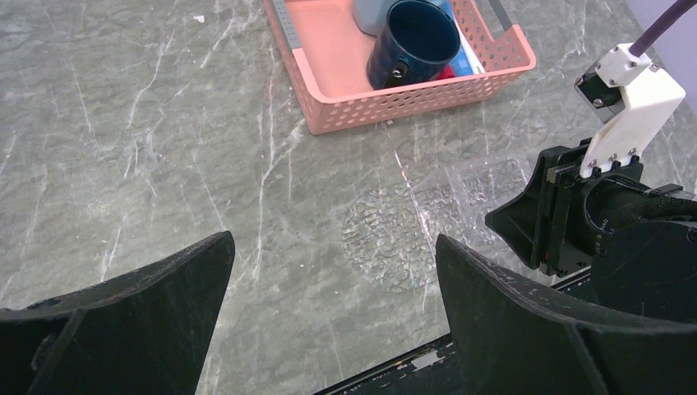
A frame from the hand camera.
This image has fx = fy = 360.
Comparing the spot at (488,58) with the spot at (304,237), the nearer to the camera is the spot at (304,237).
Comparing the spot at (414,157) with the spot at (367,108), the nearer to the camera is the spot at (367,108).
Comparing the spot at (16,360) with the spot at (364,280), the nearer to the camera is the spot at (16,360).
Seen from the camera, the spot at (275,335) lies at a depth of 13 inches.
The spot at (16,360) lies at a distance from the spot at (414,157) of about 16 inches.
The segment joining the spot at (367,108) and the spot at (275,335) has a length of 10 inches.
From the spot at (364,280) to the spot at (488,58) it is 14 inches.
